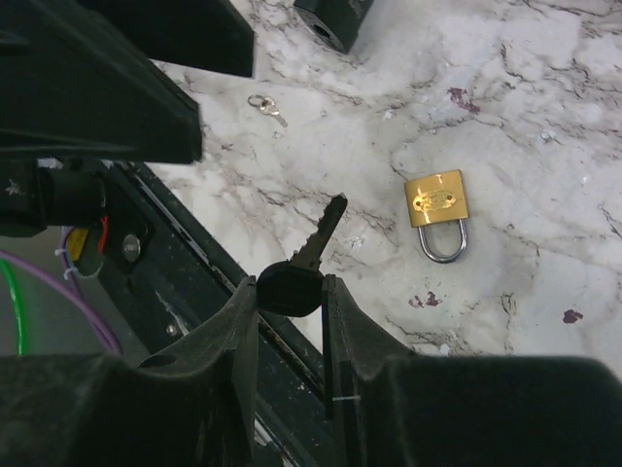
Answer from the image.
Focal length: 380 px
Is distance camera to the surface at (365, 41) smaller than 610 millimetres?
yes
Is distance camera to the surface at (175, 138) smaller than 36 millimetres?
no
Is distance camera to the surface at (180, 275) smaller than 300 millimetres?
no
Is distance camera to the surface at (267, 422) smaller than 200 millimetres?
no
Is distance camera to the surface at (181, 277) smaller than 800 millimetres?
yes
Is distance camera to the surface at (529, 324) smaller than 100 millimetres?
no
